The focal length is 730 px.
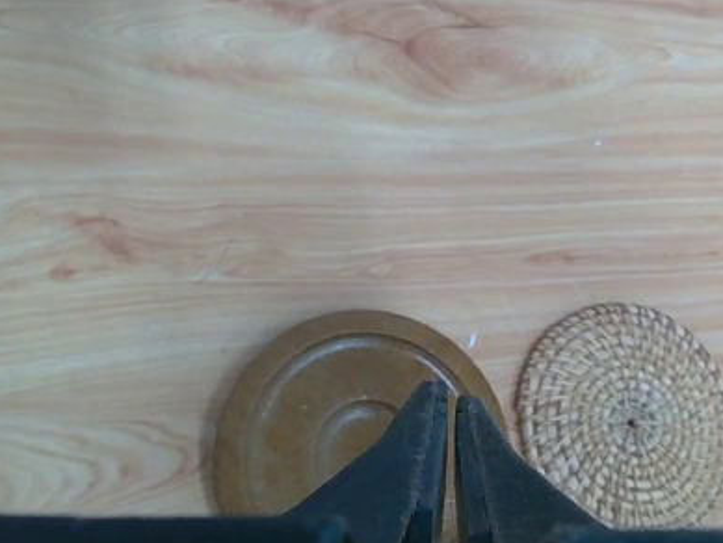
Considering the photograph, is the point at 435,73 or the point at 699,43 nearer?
the point at 435,73

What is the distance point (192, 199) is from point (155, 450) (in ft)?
0.316

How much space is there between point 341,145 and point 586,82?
0.445 ft

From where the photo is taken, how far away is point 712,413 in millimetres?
305

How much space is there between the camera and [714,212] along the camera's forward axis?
351mm

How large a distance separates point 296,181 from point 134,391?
10.4 centimetres

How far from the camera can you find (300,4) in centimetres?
33.6

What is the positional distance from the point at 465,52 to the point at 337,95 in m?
0.070

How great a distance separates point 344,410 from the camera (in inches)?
10.59

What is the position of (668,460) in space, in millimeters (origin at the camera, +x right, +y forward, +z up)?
(130, 292, -80)

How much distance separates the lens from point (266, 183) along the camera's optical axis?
0.302 meters

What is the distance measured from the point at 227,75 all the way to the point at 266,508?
0.176m

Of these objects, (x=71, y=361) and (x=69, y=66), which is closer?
(x=71, y=361)

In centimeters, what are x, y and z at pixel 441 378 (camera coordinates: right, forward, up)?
(3.1, 27.9, -4.2)

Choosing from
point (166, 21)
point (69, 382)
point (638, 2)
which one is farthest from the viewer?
point (638, 2)

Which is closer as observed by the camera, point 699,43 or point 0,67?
point 0,67

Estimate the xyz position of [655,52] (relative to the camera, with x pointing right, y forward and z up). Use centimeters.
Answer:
(15.7, 37.9, 11.7)

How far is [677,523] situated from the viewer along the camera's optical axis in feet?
0.929

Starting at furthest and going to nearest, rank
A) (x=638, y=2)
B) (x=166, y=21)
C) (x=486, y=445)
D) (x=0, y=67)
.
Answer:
(x=638, y=2) > (x=166, y=21) > (x=0, y=67) > (x=486, y=445)

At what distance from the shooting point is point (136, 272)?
0.911 feet

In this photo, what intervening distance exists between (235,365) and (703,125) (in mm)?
271

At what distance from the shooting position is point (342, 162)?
12.32 inches

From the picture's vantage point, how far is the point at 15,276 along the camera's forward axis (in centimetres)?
26.8
